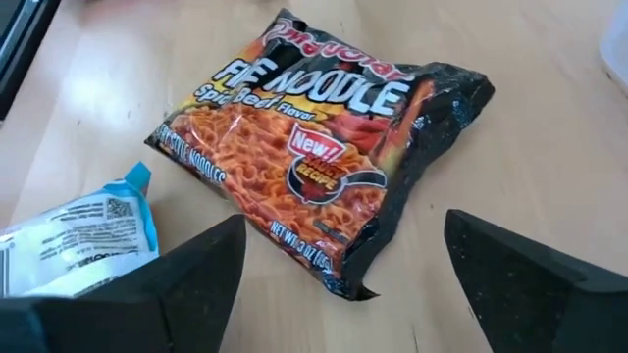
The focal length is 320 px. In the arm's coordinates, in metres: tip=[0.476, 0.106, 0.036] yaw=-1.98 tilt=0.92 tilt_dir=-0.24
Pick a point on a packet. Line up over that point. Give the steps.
Packet: at (324, 168)
Where the gripper would land: (351, 244)
Offset right in the image ≈ -0.008 m
Offset up in the image ≈ 0.029 m
Image right, in the arm's axes = (cos(yaw), sin(yaw)) = (cos(-1.98), sin(-1.98)) = (-0.398, -0.917)
Image up, in the arm's axes = (-sin(yaw), cos(yaw)) = (0.917, -0.398)
Move = offset right * image right + offset up * image up = -0.008 * (-0.398, -0.917) + 0.029 * (0.917, -0.398) = (0.030, -0.004) m
New position = tip + move = (0.476, 0.106) + (0.030, -0.004) = (0.506, 0.102) m
Distance to move = sqrt(0.030^2 + (-0.004)^2) = 0.030 m
Already lined up (within 0.02 m)? 0.030 >= 0.02, so no
